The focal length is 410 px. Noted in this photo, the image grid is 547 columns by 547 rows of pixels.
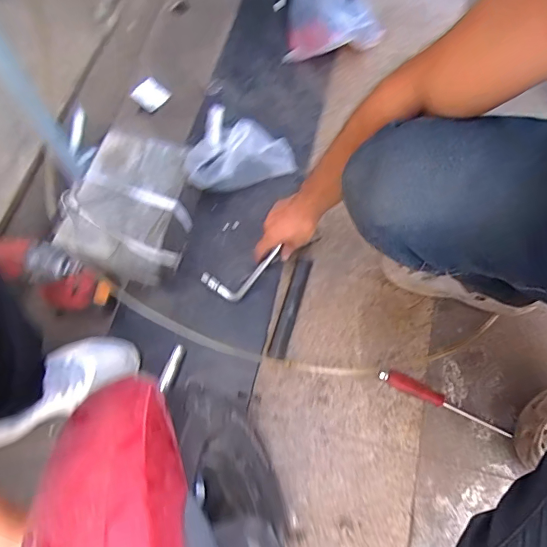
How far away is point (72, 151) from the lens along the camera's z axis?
0.753m

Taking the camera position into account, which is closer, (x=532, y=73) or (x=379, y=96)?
(x=532, y=73)

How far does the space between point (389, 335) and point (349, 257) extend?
0.564 feet

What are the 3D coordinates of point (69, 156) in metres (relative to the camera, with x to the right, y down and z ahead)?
(-0.398, -0.229, 0.796)

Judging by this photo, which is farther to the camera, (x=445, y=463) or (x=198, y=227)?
(x=198, y=227)

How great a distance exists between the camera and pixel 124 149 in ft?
2.661

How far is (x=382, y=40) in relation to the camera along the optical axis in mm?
1011

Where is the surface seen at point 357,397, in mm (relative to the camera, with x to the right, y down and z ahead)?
(150, 219, 724)

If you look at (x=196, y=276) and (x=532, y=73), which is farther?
(x=196, y=276)

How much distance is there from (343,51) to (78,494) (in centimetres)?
104.4

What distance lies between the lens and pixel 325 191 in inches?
23.28

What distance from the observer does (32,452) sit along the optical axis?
28.95 inches

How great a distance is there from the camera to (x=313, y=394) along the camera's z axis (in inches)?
28.58

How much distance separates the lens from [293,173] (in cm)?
89.3

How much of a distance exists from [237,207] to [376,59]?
531 mm

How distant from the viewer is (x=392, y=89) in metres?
0.435

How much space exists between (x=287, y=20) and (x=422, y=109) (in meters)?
0.808

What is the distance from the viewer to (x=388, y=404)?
0.717 meters

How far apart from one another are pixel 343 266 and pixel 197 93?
615 millimetres

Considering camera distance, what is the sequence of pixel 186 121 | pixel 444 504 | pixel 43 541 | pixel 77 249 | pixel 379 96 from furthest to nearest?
pixel 186 121
pixel 77 249
pixel 444 504
pixel 379 96
pixel 43 541

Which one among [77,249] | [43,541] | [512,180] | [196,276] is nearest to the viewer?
[43,541]

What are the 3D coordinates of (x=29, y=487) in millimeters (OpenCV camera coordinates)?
(-421, 370, 707)

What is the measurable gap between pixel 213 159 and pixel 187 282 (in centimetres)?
26.9
